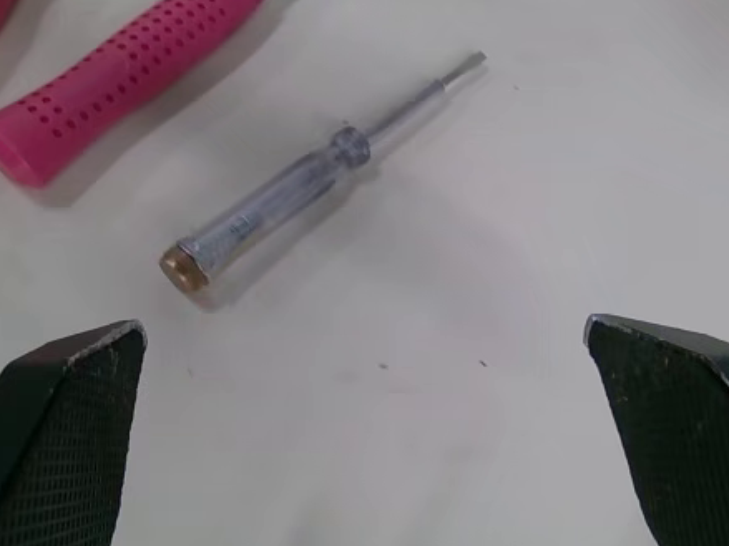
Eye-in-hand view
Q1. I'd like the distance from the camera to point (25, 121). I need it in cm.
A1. 16.6cm

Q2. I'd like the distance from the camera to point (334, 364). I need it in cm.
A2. 16.4cm

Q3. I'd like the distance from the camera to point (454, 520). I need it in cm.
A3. 14.9cm

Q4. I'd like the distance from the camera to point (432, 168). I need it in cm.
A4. 19.7cm

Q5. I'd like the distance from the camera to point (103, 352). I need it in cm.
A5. 8.4cm

